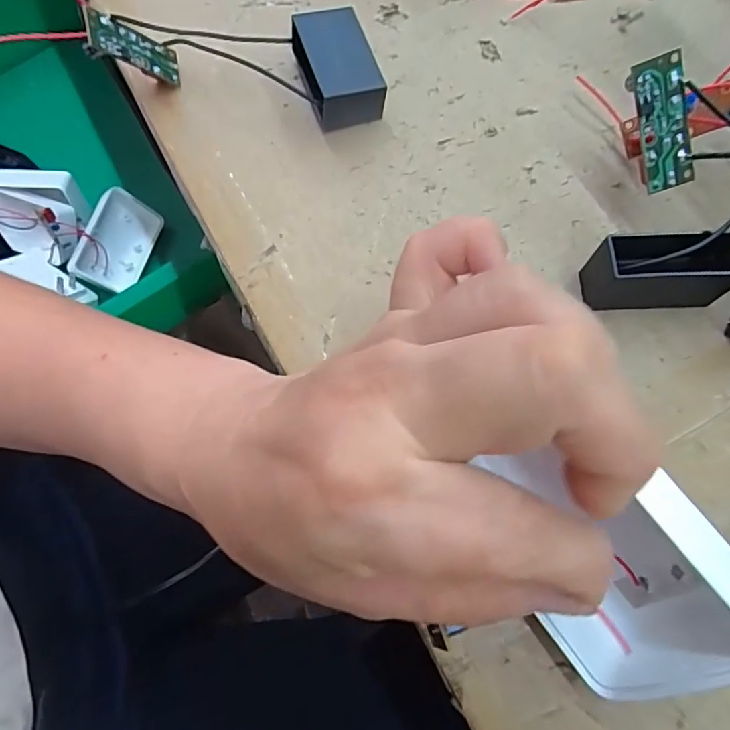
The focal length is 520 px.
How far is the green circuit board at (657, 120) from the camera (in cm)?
18.4
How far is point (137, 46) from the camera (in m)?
0.220
